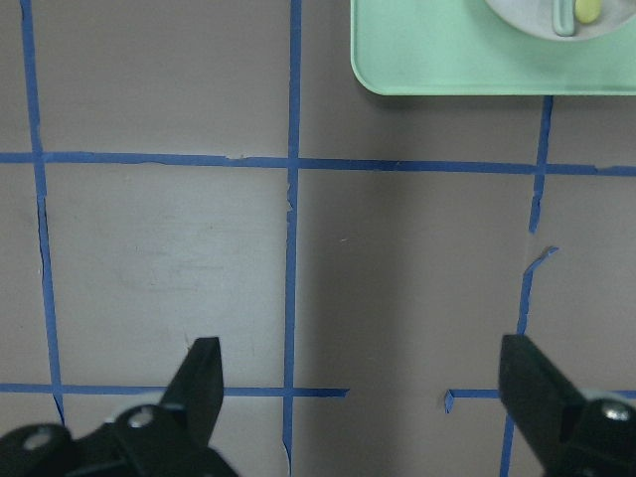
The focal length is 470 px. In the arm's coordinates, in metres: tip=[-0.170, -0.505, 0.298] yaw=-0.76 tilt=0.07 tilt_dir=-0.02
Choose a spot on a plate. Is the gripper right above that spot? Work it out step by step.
Plate: pixel (529, 15)
Spot straight below the gripper: (329, 227)
Gap right in the image ≈ 0.180 m
Gap up in the image ≈ 0.189 m
Image right, in the arm's axes = (cos(yaw), sin(yaw)) = (cos(-0.76), sin(-0.76)) = (0.725, -0.689)
Image up, in the arm's axes = (-sin(yaw), cos(yaw)) = (0.689, 0.725)
Move = gap right × image right + gap up × image up = 0.180 × (0.725, -0.689) + 0.189 × (0.689, 0.725) = (0.261, 0.013) m
Goal = tip + move = (-0.170, -0.505) + (0.261, 0.013) = (0.091, -0.492) m
Length of the move = √(0.261² + 0.013²) = 0.261 m
Lined up (within 0.02 m)? 0.261 ≥ 0.02, so no
